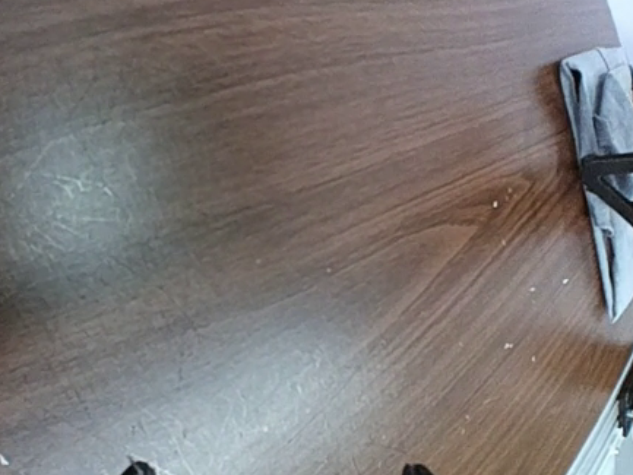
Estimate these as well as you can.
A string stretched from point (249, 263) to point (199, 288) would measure 2.2 centimeters.
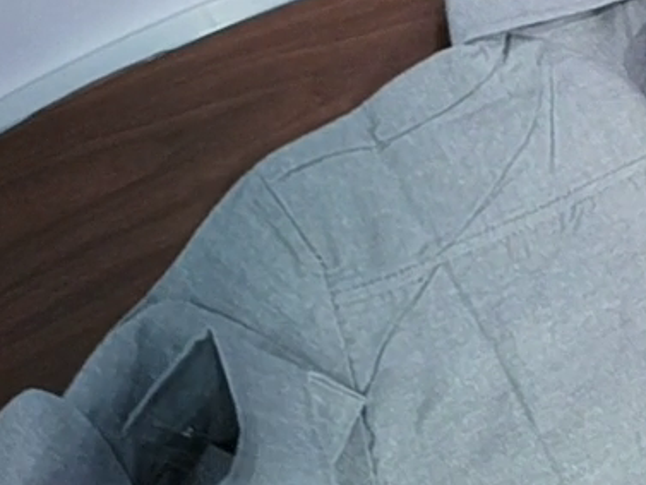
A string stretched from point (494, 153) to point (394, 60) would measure 6.9 centimeters.
